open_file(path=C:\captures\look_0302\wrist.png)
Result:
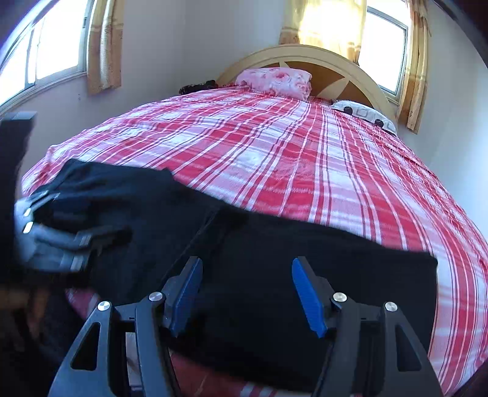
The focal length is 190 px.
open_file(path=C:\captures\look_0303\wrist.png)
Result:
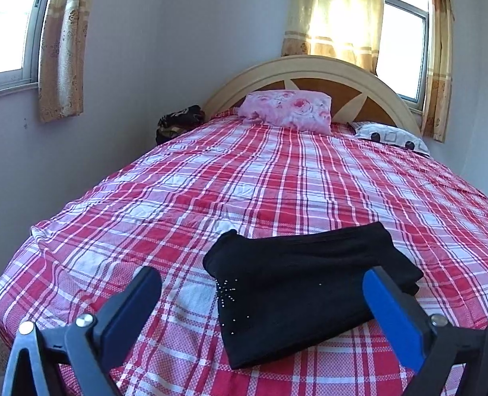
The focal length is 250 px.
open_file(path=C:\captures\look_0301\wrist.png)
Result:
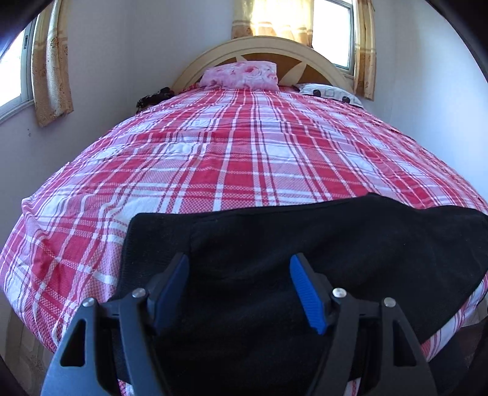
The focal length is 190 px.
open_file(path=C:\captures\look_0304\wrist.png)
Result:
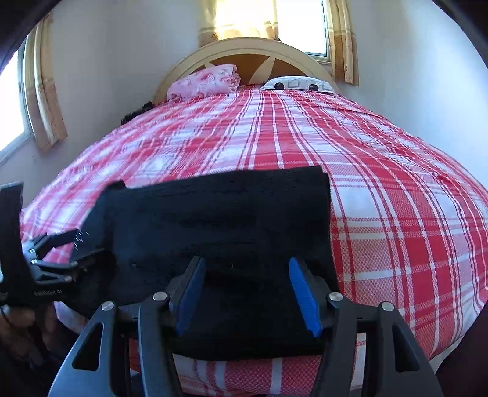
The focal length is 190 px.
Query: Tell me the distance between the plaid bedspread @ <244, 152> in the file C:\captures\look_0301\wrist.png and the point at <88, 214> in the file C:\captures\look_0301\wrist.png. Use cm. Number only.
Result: 23.9
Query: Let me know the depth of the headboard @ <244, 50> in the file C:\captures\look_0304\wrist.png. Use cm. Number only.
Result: 127.1
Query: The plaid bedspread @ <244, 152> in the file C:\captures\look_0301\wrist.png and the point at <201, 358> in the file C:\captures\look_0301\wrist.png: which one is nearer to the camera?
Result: point at <201, 358> in the file C:\captures\look_0301\wrist.png
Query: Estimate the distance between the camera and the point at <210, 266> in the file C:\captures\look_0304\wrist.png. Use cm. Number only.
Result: 12.4
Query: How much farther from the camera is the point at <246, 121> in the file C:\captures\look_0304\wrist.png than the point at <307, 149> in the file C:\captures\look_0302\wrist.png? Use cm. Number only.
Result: 12.4
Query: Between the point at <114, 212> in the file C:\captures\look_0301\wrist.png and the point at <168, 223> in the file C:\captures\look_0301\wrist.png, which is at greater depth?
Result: point at <114, 212> in the file C:\captures\look_0301\wrist.png
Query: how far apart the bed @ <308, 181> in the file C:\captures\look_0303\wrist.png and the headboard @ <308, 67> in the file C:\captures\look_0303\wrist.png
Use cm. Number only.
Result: 141.8
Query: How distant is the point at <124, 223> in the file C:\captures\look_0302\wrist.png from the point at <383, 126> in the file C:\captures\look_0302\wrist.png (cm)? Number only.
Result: 160.3
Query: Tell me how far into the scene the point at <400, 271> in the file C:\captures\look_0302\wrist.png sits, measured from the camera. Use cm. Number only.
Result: 13.0
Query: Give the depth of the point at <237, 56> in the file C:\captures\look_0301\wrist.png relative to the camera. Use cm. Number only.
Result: 129.6
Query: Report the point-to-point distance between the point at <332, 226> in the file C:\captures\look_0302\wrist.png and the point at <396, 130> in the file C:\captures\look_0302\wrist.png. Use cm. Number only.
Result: 189.9
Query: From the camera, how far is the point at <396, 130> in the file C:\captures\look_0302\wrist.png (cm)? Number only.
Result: 125.3
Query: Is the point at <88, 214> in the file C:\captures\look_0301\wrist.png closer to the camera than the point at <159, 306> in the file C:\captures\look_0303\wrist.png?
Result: Yes
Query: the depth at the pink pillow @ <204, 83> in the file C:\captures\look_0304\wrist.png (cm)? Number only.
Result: 111.2
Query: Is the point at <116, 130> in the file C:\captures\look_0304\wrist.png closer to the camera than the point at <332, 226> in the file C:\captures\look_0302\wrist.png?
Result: No
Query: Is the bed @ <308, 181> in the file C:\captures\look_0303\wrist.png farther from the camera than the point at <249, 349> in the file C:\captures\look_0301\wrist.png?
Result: Yes
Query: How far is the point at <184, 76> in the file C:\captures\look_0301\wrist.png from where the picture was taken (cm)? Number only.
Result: 140.6
